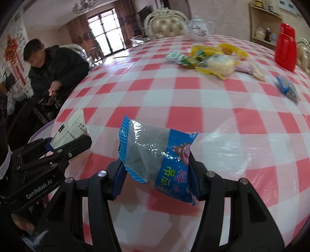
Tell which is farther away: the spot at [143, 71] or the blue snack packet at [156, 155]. The spot at [143, 71]
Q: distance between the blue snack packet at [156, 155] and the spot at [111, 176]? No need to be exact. About 37 mm
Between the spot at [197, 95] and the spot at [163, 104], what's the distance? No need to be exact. About 66 mm
